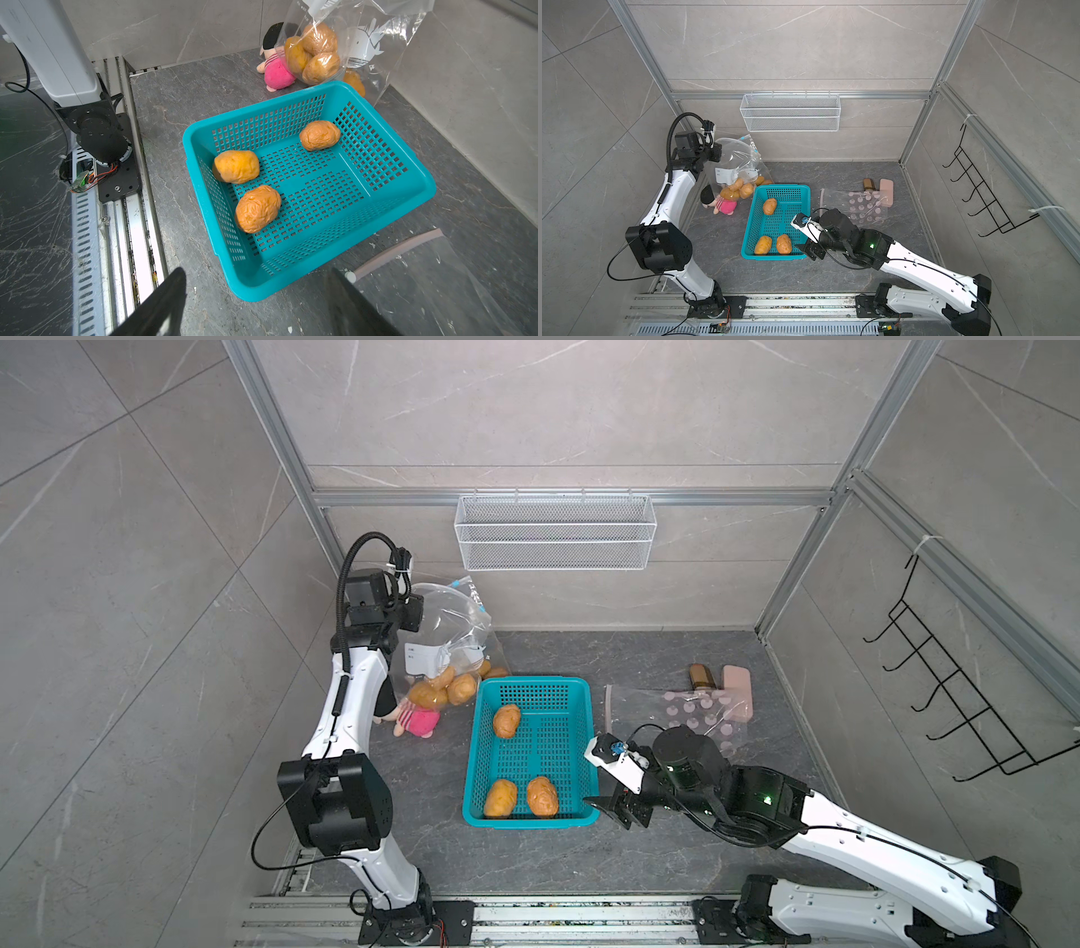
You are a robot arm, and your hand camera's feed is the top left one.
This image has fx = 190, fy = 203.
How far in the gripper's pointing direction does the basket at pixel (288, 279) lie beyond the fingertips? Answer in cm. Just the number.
8.2
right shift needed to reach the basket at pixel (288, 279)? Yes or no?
yes
